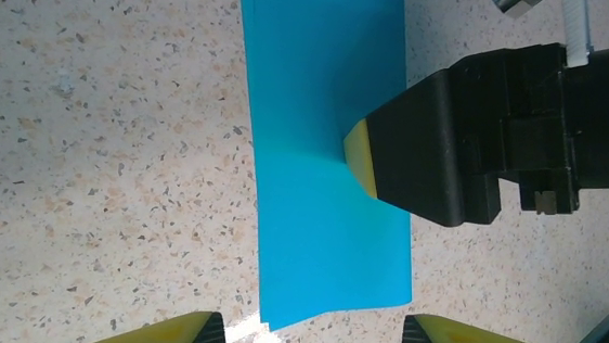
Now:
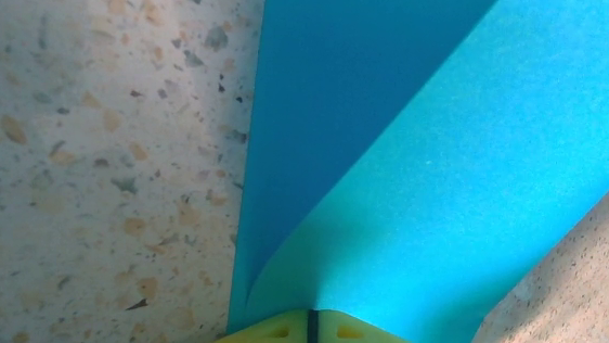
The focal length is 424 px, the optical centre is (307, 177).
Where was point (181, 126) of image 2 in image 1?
[227, 34]
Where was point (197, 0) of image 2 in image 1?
out of view
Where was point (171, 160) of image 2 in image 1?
[225, 46]
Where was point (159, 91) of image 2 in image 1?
[219, 22]
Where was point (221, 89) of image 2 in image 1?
[238, 22]
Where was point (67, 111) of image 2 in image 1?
[194, 28]
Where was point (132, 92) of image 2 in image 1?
[211, 23]
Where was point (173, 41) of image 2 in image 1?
[220, 7]
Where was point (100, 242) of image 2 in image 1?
[207, 72]
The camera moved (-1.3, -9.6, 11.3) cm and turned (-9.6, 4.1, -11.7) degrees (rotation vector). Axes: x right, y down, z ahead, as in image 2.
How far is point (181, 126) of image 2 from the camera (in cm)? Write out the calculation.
Match in image 1: (227, 34)
Lens distortion: small
Without the rotation = (227, 34) rotated by (9.6, -4.1, 11.7) degrees = (229, -71)
Shift in y = -71 - 126 = -197 px
Pixels from centre = -71 - 177 = -248 px
Depth = (focal length * move down - pixels from centre * move ahead) / shift = (424 * (-9.6) - (-248) * 11.3) / (-197) = (-4070.4 - (-2802.4)) / (-197) = -1268 / (-197) = 6.4 cm
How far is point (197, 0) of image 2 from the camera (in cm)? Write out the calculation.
Match in image 1: out of view, so can't triangulate
Depth ~ 6.1 cm
